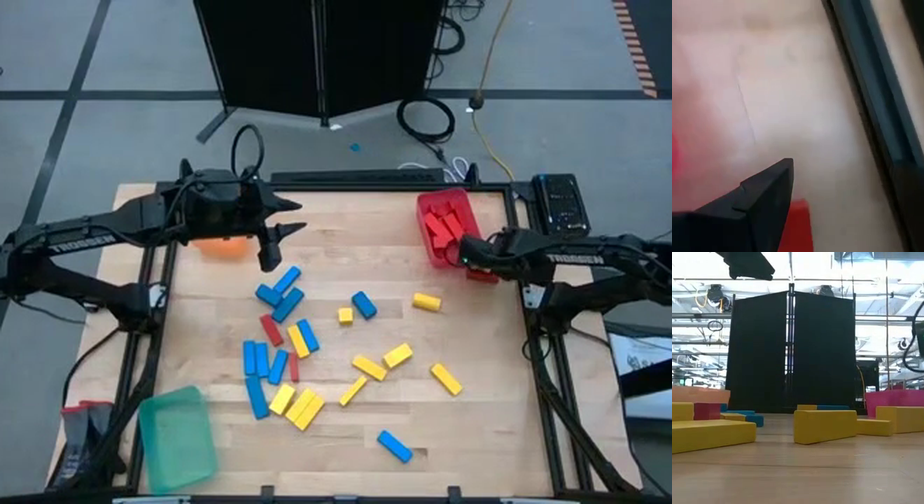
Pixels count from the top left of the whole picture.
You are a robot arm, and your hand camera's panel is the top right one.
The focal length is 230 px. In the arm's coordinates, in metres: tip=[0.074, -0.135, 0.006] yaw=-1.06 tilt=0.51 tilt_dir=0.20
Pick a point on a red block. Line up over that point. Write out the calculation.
Red block: at (799, 225)
Spot straight below the gripper: (833, 163)
Error right in the picture ≈ -0.021 m
Error up in the picture ≈ -0.033 m
Picture right, in the arm's axes = (cos(yaw), sin(yaw)) = (cos(-1.06), sin(-1.06)) = (0.489, -0.872)
Picture up, in the arm's axes = (-sin(yaw), cos(yaw)) = (0.872, 0.489)
Move = error right × picture right + error up × picture up = -0.021 × (0.489, -0.872) + (-0.033) × (0.872, 0.489) = (-0.039, 0.002) m
Target = tip + move = (0.074, -0.135) + (-0.039, 0.002) = (0.035, -0.133) m
Length of the move = √((-0.039)² + 0.002²) = 0.039 m
Lined up to begin with (within 0.02 m)? 0.039 ≥ 0.02, so no
